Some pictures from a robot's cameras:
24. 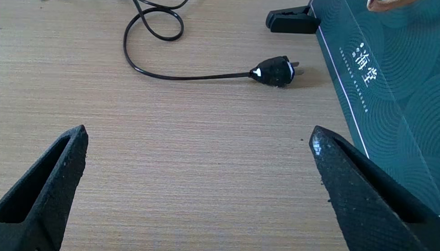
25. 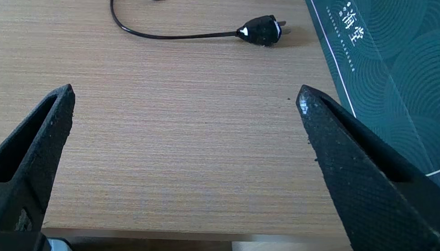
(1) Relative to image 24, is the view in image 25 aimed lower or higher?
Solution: Lower.
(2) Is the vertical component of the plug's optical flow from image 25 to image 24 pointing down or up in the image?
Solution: Down.
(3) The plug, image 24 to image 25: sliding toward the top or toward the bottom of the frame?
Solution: Toward the top.
